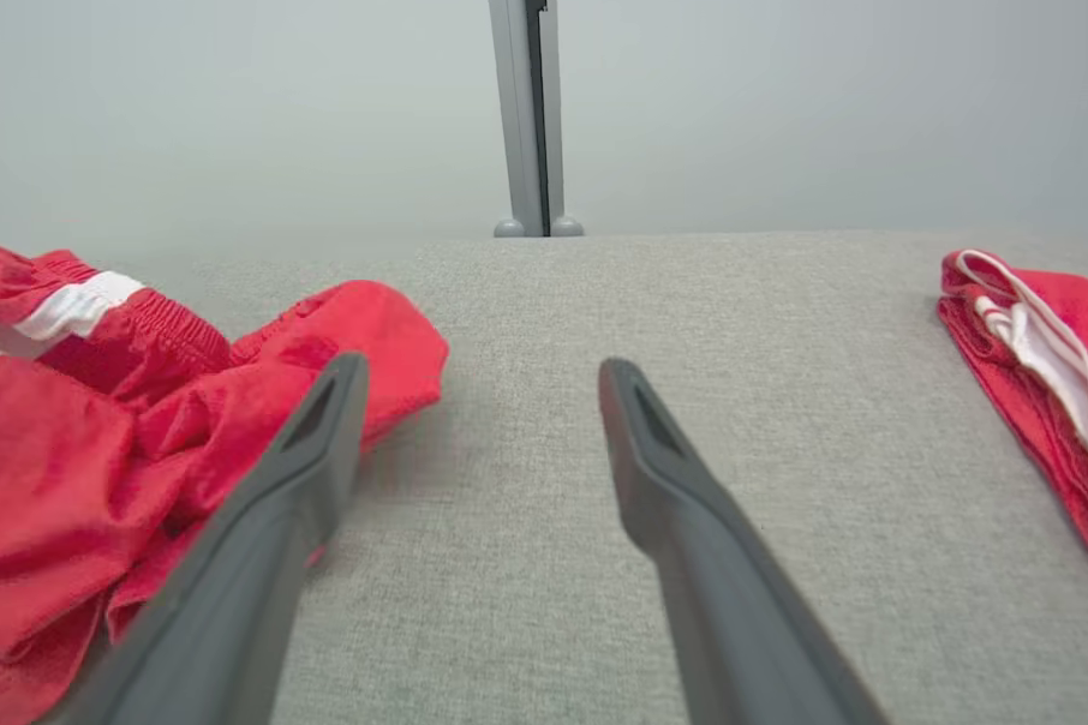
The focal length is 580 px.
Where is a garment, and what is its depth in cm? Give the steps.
Pixel: (84, 430)
Edge pixels: (37, 721), (112, 272)
Span in pixels = √((112 − 37)² + (721 − 272)²) = 455 px
Actual span ≈ 15.4 cm
Distance from the camera = focal length × actual span ÷ span in pixels = 580 × 15.4 ÷ 455 = 19.6 cm
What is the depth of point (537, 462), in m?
0.235
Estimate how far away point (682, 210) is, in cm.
66.3
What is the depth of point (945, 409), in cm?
23.5
